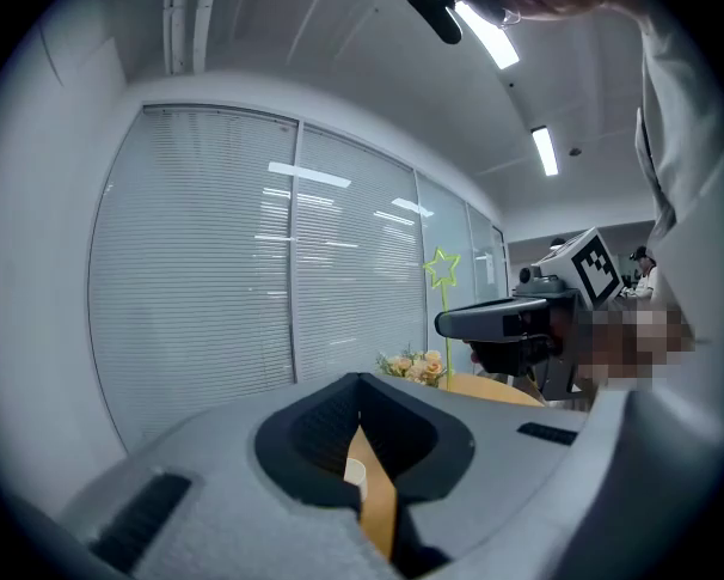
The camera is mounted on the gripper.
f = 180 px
viewer distance to the surface at <490, 298> = 2406 mm
the surface at <204, 290> z distance from camera = 671 mm
Euclidean distance the surface at <329, 297> to the surface at <204, 290> = 637 mm
